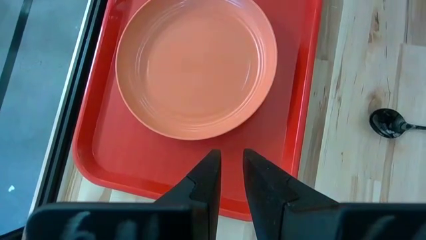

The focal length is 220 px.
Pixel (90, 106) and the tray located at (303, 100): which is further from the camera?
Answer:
Pixel (90, 106).
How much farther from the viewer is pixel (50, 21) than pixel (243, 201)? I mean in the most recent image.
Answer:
115.9 centimeters.
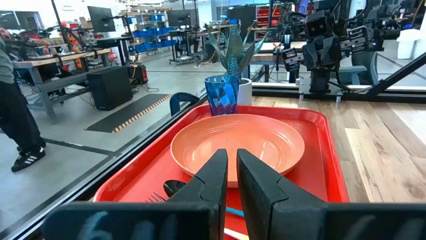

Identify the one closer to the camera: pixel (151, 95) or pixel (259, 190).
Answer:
Pixel (259, 190).
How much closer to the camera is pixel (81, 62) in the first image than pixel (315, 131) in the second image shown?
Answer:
12.2 centimeters.
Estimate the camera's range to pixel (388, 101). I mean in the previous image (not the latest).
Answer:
31.7 centimeters.
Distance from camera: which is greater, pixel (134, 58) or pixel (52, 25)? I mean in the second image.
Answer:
Pixel (134, 58).
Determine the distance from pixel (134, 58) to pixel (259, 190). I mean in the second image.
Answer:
568.5 centimeters.
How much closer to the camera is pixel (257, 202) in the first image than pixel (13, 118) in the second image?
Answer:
197.4 centimeters.
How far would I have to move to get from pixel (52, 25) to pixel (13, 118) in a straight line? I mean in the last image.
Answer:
213.7 centimeters.
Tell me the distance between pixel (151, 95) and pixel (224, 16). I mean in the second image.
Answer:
211.9 centimeters.
